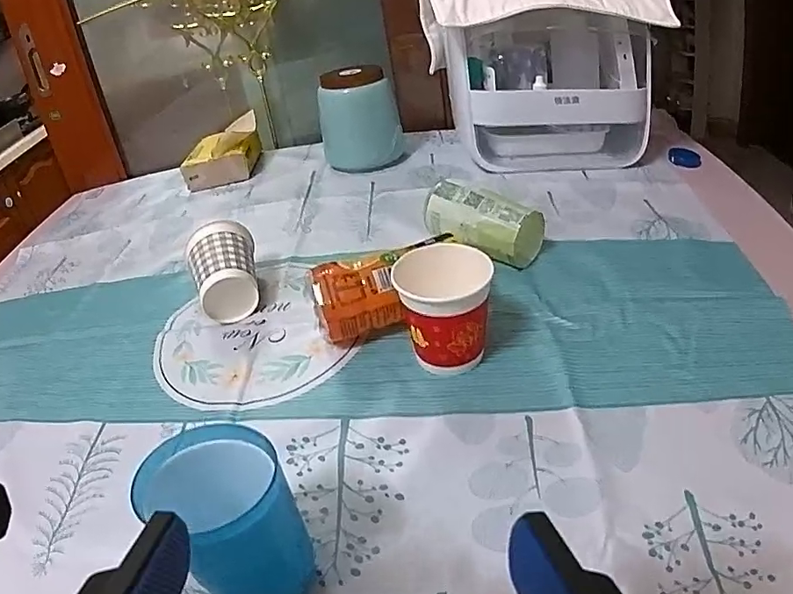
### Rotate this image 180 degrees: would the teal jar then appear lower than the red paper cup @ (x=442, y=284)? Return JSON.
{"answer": "yes"}

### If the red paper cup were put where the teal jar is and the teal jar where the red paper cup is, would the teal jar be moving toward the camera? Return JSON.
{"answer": "yes"}

